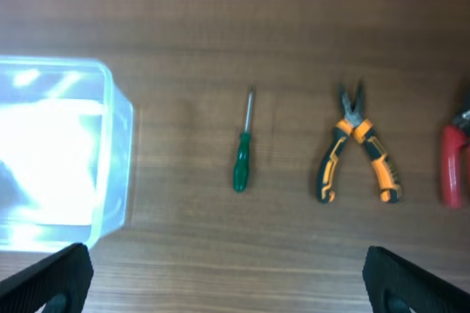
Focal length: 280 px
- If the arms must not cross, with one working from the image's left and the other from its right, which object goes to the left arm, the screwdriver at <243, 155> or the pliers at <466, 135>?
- the screwdriver
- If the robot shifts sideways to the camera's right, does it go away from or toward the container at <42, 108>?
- away from
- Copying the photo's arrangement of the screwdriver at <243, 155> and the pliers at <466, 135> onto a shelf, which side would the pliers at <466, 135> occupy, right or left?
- right
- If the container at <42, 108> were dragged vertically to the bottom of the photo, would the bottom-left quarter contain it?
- yes
